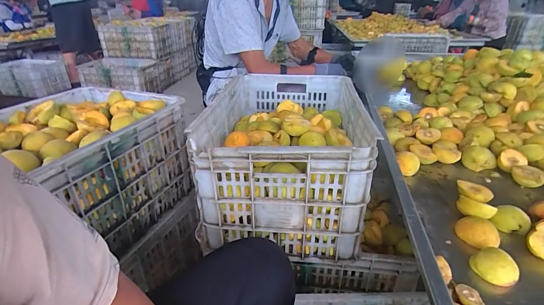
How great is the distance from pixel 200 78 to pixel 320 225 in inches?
40.66

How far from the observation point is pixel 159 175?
0.746 m

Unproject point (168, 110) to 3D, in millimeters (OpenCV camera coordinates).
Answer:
(-246, -99, 720)

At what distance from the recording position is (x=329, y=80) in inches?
39.24

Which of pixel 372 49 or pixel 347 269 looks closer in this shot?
pixel 347 269

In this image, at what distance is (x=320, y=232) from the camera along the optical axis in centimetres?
61.2

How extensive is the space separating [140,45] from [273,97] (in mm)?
1957

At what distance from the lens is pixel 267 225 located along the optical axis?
624 millimetres

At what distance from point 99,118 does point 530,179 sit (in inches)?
39.12

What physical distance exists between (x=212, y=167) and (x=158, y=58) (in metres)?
2.412

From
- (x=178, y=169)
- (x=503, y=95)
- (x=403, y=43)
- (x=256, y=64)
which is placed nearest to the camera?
(x=178, y=169)

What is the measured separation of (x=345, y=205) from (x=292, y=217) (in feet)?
0.352

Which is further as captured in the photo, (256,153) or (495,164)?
(495,164)

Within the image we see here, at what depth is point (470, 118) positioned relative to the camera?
3.062ft

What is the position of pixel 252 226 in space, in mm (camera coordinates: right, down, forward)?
(-41, 153, 629)

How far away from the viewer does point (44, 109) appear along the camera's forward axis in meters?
0.720

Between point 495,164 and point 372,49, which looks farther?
point 372,49

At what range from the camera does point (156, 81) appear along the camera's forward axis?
258.5 centimetres

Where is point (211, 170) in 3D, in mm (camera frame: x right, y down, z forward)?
(-110, 32, 546)

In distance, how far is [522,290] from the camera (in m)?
0.437

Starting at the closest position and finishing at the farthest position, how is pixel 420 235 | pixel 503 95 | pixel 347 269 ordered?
pixel 420 235 → pixel 347 269 → pixel 503 95

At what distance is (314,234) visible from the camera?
0.620m

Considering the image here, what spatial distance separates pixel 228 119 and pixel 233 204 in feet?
1.068
